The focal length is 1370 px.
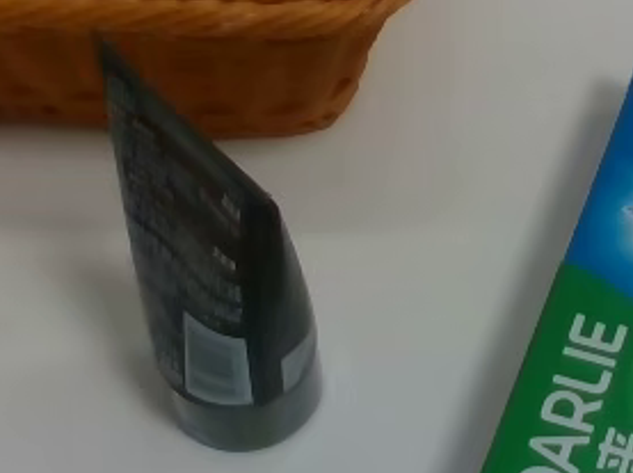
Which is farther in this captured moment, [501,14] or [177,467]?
[501,14]

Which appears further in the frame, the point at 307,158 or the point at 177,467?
the point at 307,158

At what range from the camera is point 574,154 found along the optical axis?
1.617 ft

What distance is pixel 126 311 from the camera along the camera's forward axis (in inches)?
18.29

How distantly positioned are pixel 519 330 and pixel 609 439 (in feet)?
0.262

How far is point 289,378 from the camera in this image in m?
0.403

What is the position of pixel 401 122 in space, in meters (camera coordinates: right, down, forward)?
(0.031, -0.042, 0.510)

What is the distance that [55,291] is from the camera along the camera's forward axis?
1.551 ft

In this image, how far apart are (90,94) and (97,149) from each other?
0.029 metres

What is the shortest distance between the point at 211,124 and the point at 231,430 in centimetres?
12.8

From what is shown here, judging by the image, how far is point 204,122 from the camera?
49.6 centimetres

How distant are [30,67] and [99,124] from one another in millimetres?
44

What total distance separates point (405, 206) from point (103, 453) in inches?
5.28

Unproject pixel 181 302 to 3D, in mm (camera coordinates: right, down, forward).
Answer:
(-37, 18, 387)

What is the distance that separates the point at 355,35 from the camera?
0.446 m

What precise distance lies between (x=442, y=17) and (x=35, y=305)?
0.637 feet

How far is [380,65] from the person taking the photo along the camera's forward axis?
1.740 ft

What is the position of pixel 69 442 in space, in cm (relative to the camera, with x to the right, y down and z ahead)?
(-7.6, 6.4, 43.4)

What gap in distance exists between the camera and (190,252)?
0.370 meters

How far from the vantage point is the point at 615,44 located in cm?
52.7
